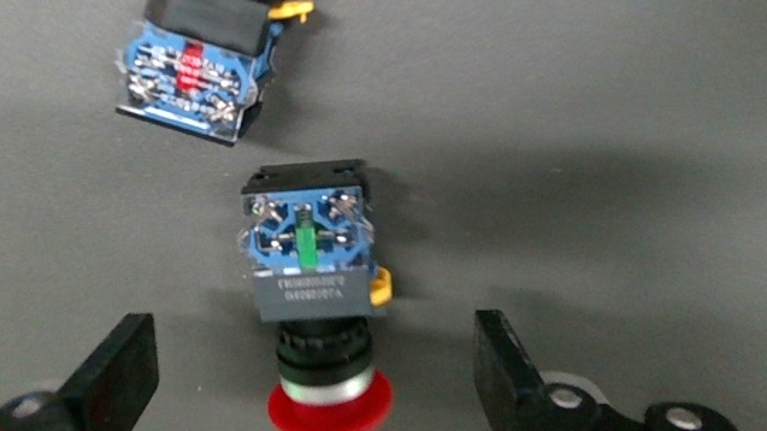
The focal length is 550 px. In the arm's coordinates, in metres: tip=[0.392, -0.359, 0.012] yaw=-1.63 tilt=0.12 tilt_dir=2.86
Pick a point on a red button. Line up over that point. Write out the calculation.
Red button: at (315, 321)
Spot straight below the gripper: (317, 348)
Offset right in the image ≈ 0.001 m
Offset up in the image ≈ 0.013 m
Image right, in the arm's axes = (cos(yaw), sin(yaw)) = (cos(-1.63), sin(-1.63)) = (-0.059, -0.998)
Image up, in the arm's axes = (-sin(yaw), cos(yaw)) = (0.998, -0.059)
Move = offset right × image right + offset up × image up = 0.001 × (-0.059, -0.998) + 0.013 × (0.998, -0.059) = (0.013, -0.002) m
Goal = tip + move = (0.392, -0.359) + (0.013, -0.002) = (0.405, -0.361) m
Length of the move = √(0.013² + (-0.002)²) = 0.013 m
Lined up before moving (within 0.02 m)? 0.013 < 0.02, so yes
